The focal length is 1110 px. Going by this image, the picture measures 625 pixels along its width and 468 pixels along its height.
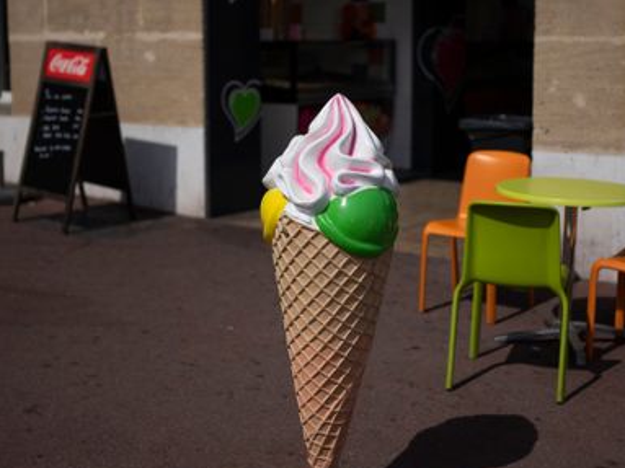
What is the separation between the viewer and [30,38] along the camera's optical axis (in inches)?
399

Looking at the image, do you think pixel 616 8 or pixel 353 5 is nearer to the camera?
pixel 616 8

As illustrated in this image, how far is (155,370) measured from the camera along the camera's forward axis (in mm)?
5432

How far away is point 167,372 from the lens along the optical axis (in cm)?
540

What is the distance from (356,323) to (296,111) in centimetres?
674

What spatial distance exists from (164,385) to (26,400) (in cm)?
62

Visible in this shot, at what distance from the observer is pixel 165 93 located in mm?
9177

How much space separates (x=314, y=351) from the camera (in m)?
3.50

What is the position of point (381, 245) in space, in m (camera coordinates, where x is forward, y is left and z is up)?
(3.43, -0.21, -0.03)

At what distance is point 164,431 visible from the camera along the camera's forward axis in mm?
4642

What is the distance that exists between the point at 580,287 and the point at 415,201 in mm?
3241

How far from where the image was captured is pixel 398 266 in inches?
301

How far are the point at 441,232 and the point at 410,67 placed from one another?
5.52 meters

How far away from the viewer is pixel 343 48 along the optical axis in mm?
11631

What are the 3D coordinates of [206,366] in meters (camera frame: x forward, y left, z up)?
(5.50, 0.52, -0.65)

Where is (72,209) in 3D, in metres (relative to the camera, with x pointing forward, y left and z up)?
(9.12, 1.96, 0.20)

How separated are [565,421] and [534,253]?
73cm

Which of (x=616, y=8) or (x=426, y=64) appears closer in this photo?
(x=616, y=8)

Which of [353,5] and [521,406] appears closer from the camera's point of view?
[521,406]

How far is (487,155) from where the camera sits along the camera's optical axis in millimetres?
6488

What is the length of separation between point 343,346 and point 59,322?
3183 mm

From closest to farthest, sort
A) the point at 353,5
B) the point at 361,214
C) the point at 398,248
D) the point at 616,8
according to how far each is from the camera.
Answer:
1. the point at 361,214
2. the point at 616,8
3. the point at 398,248
4. the point at 353,5

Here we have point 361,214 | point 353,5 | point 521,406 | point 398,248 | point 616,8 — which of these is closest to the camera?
point 361,214
